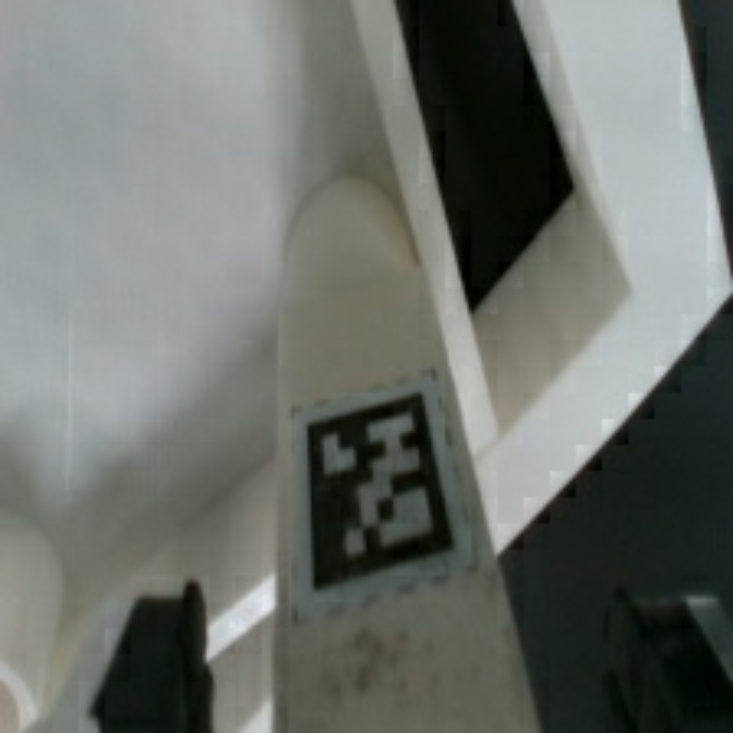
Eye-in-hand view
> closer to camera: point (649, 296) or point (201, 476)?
Point (649, 296) is closer to the camera.
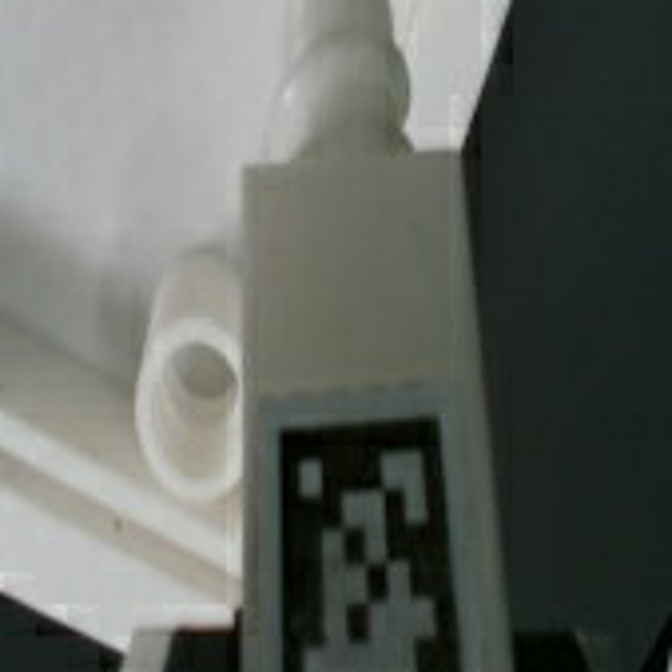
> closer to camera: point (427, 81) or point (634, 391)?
Point (427, 81) is closer to the camera.
